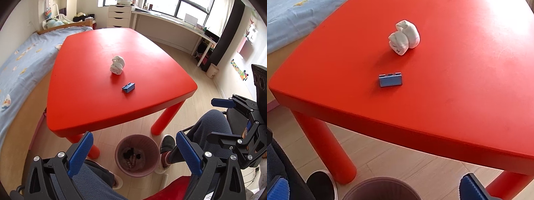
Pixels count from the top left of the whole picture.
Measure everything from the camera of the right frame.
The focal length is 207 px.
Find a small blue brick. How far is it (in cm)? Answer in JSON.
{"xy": [390, 79], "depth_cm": 28.5}
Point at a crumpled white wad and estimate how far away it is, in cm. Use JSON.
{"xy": [403, 37], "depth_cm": 30.9}
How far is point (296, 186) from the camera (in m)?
0.37
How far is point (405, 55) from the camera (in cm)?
32.8
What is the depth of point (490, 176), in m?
0.62
